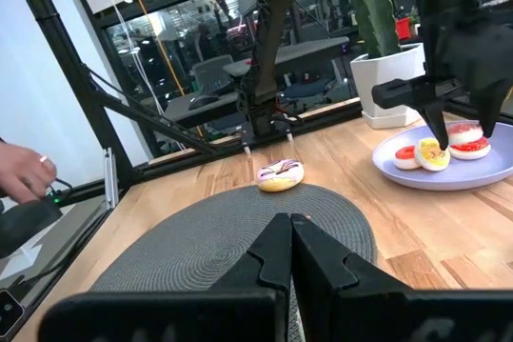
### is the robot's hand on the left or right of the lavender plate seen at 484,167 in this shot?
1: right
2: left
2

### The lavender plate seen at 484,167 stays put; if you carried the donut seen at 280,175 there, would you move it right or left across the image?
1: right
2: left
1

